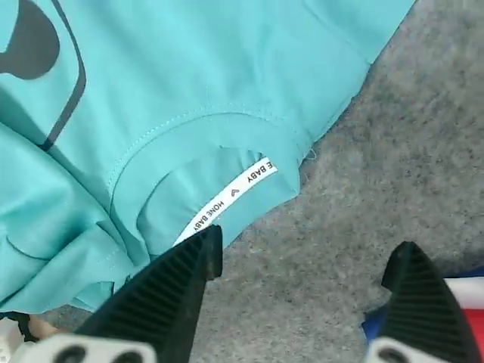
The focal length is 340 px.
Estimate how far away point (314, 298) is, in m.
0.237
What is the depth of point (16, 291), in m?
0.199
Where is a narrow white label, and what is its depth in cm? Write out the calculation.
Location: (227, 201)
Edges: (177, 237), (271, 162)
Span in the image = √((271 − 177)² + (237 − 162)²) = 120 px
True span ≈ 7.7 cm
Distance from the camera = focal length × true span ÷ span in the image = 340 × 7.7 ÷ 120 = 21.8 cm
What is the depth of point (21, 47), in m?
0.169
